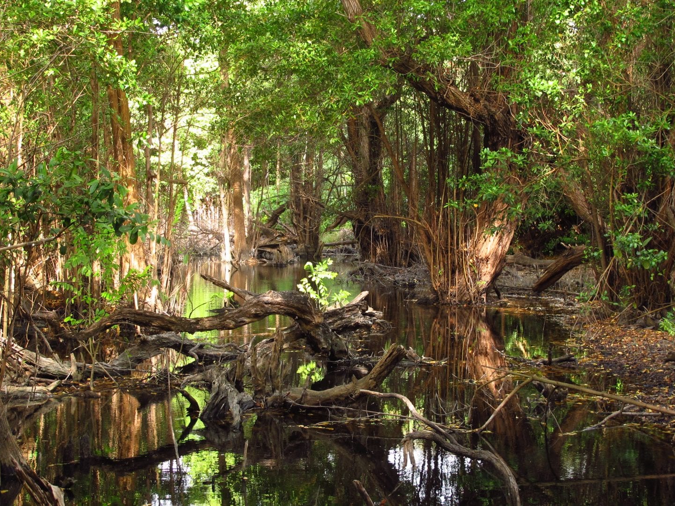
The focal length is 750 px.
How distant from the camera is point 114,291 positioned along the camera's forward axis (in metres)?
9.84

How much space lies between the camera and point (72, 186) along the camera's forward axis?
4.18 metres

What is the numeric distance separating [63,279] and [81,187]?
22.8ft

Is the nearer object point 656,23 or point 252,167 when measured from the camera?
point 656,23

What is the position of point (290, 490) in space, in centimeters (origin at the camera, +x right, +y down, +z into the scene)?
(-34, 169, 531)

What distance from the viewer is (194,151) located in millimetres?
17419

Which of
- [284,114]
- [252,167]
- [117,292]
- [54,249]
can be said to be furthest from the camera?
[252,167]

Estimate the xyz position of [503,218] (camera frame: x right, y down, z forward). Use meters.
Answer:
(3.33, -0.69, 15.01)

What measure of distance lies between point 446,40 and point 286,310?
18.2 ft

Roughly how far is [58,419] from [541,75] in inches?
344

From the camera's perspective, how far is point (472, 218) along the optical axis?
1560cm

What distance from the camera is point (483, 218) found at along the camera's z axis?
15446 mm

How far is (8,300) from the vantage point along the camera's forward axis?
5.09 metres

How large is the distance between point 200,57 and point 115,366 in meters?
5.48

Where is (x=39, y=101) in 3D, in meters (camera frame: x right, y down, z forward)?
(-3.73, -1.90, 9.28)

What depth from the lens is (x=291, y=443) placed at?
6442 mm

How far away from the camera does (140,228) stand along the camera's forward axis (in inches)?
159

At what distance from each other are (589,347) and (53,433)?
736cm

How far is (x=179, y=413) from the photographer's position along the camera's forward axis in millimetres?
7530

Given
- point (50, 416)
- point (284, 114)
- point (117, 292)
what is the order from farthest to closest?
point (284, 114), point (117, 292), point (50, 416)

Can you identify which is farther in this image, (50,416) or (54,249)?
(50,416)

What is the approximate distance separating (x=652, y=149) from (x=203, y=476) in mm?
6154
